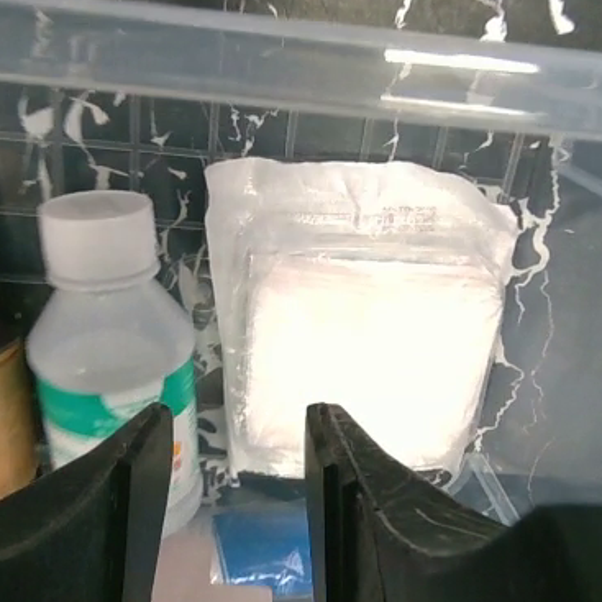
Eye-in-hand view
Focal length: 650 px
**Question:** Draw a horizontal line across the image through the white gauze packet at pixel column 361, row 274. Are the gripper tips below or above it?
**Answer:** The gripper tips appear below the white gauze packet at pixel column 361, row 274 in the image.

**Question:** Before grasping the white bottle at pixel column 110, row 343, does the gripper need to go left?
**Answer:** Yep.

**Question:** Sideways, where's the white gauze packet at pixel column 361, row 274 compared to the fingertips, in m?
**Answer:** Probably 0.035 metres right.

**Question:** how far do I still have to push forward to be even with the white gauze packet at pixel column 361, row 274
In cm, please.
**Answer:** Approximately 5.6 centimetres.

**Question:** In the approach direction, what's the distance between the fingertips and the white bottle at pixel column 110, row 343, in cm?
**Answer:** Approx. 2.5 centimetres.

